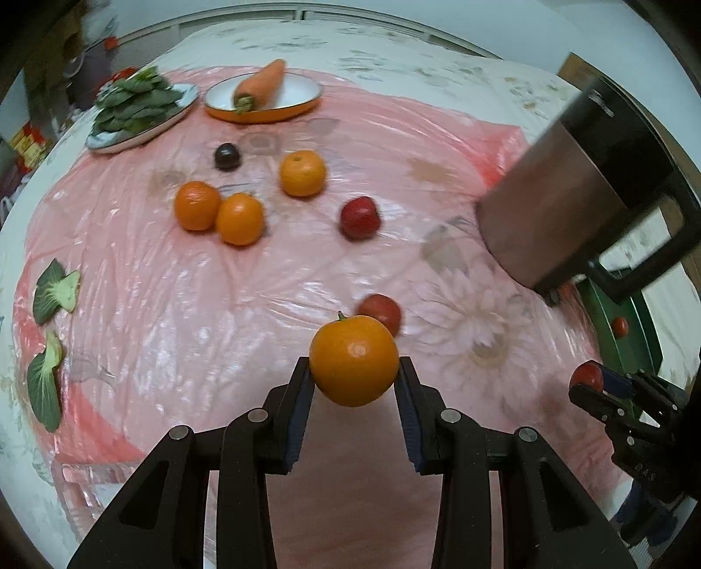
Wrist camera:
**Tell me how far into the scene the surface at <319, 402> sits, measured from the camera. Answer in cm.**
15.3

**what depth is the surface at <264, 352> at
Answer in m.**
0.162

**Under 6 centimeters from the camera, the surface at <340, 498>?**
no

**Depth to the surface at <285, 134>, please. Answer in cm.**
26.4

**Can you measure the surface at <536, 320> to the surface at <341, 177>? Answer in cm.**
24.5

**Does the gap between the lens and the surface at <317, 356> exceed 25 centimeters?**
no

